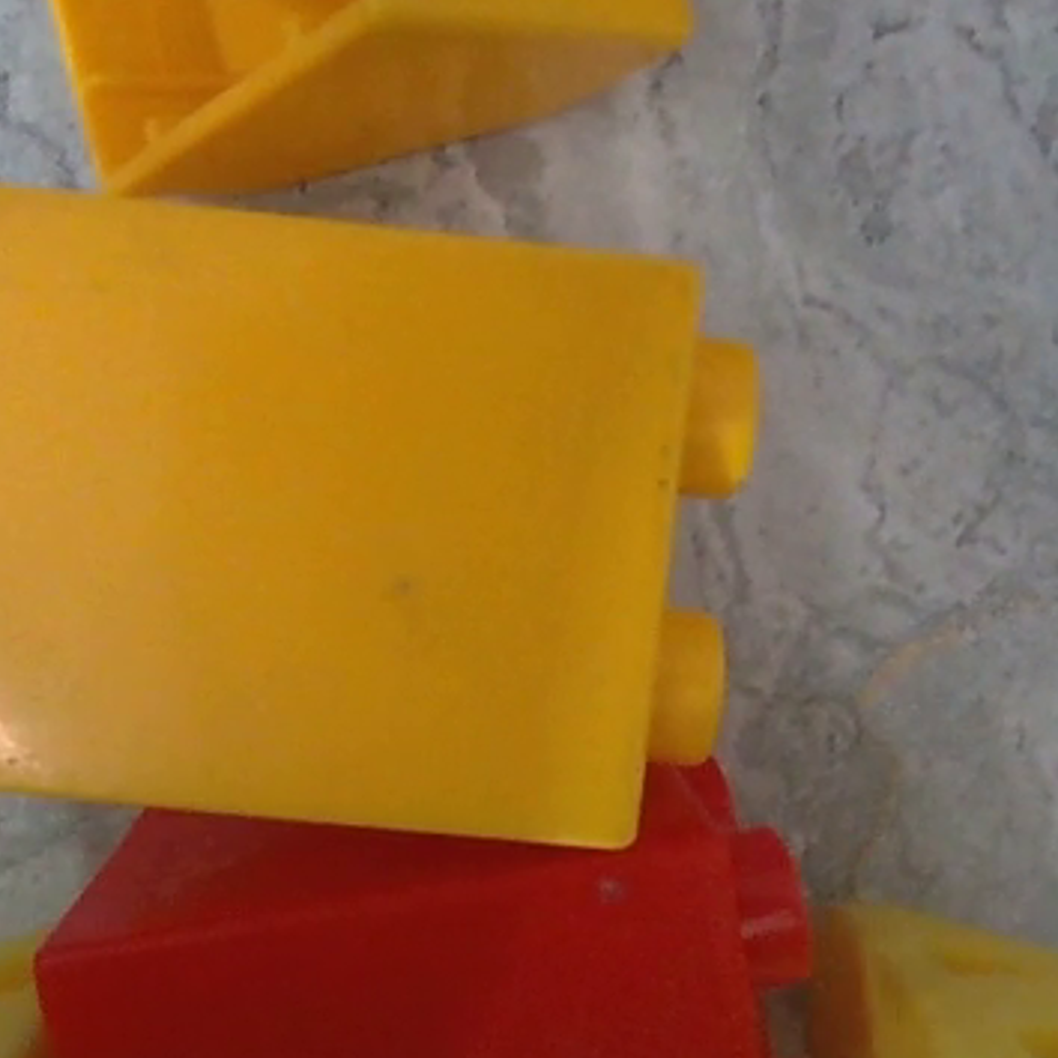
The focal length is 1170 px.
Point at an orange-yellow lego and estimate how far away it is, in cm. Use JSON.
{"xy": [306, 524], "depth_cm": 6.1}
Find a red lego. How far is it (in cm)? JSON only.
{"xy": [407, 1032], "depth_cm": 6.3}
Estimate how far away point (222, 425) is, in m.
0.060
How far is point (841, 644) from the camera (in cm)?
9.4
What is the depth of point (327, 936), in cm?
6.2
